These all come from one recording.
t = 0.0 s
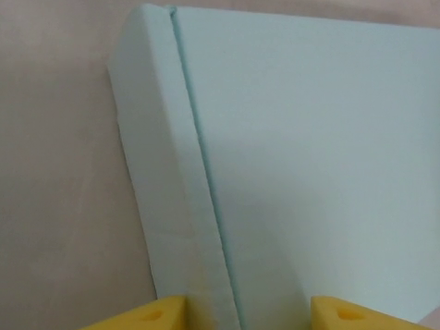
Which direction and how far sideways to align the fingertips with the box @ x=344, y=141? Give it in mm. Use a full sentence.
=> For the fingers to line up with the box @ x=344, y=141, the hand should shift 29 mm right.
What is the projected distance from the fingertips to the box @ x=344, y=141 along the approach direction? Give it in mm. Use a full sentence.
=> Along the tool axis, the box @ x=344, y=141 sits beyond the tool tip by 35 mm.
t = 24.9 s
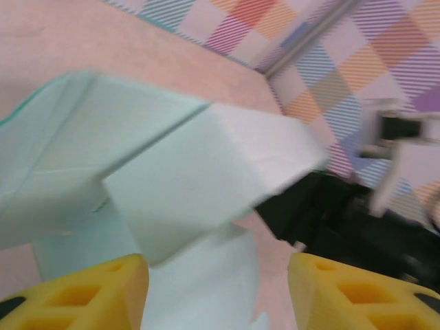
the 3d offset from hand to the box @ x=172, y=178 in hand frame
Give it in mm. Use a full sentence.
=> Seen from the gripper's frame, the fingertips reach the box @ x=172, y=178 by moving 15 mm left, 30 mm up and 10 mm forward.
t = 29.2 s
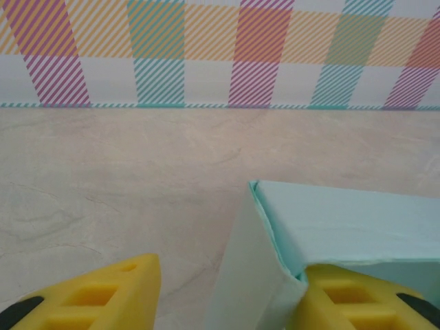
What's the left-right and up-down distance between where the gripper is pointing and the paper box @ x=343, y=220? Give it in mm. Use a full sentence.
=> Before approaching the paper box @ x=343, y=220, the arm must first move 38 mm right and 21 mm up.
